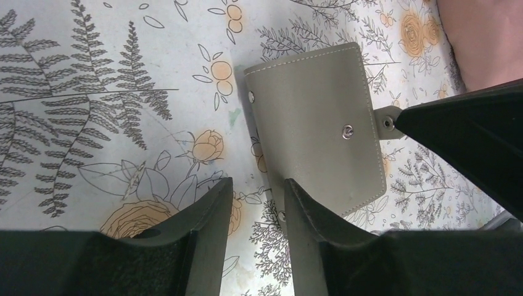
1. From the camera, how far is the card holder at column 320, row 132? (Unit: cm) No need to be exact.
16 centimeters.
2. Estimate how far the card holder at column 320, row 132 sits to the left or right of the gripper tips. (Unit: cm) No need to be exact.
Right 4 centimeters.
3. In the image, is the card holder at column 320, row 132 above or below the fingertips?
Above.
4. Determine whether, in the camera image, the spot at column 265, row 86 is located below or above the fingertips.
Above.
